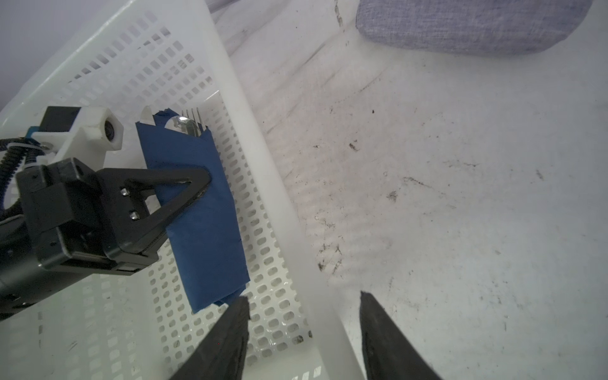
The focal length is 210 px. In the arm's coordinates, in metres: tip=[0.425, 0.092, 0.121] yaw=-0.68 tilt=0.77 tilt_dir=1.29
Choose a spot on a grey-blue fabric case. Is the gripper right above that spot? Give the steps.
Grey-blue fabric case: pixel (477, 23)
Going straight down, the gripper lands at: (298, 305)
Offset right in the image ~ 0.118 m
Offset up in the image ~ 0.175 m
Image right, in the arm's axes = (cos(yaw), sin(yaw)) = (cos(-0.68), sin(-0.68)) = (0.778, -0.629)
Image up, in the arm's axes = (-sin(yaw), cos(yaw)) = (0.629, 0.778)
Move = offset right * image right + offset up * image up = 0.118 * (0.778, -0.629) + 0.175 * (0.629, 0.778) = (0.202, 0.062) m
Goal = tip + move = (0.425, 0.092) + (0.202, 0.062) = (0.627, 0.154) m
Length of the move = sqrt(0.202**2 + 0.062**2) = 0.211 m
Lined up (within 0.02 m)? 0.211 >= 0.02, so no
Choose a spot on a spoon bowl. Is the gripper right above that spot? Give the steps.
Spoon bowl: pixel (183, 126)
Going straight down, the gripper lands at: (298, 305)
Offset right in the image ~ -0.154 m
Offset up in the image ~ 0.136 m
Image right, in the arm's axes = (cos(yaw), sin(yaw)) = (cos(-0.68), sin(-0.68)) = (0.778, -0.629)
Image up, in the arm's axes = (-sin(yaw), cos(yaw)) = (0.629, 0.778)
Move = offset right * image right + offset up * image up = -0.154 * (0.778, -0.629) + 0.136 * (0.629, 0.778) = (-0.034, 0.203) m
Goal = tip + move = (0.425, 0.092) + (-0.034, 0.203) = (0.391, 0.295) m
Length of the move = sqrt((-0.034)**2 + 0.203**2) = 0.206 m
Lined up (within 0.02 m)? 0.206 >= 0.02, so no
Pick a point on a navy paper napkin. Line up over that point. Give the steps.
Navy paper napkin: pixel (200, 223)
Going straight down, the gripper lands at: (298, 305)
Offset right in the image ~ -0.110 m
Offset up in the image ~ 0.038 m
Image right, in the arm's axes = (cos(yaw), sin(yaw)) = (cos(-0.68), sin(-0.68)) = (0.778, -0.629)
Image up, in the arm's axes = (-sin(yaw), cos(yaw)) = (0.629, 0.778)
Move = offset right * image right + offset up * image up = -0.110 * (0.778, -0.629) + 0.038 * (0.629, 0.778) = (-0.062, 0.099) m
Goal = tip + move = (0.425, 0.092) + (-0.062, 0.099) = (0.363, 0.191) m
Length of the move = sqrt((-0.062)**2 + 0.099**2) = 0.117 m
Lined up to begin with (within 0.02 m)? 0.117 >= 0.02, so no
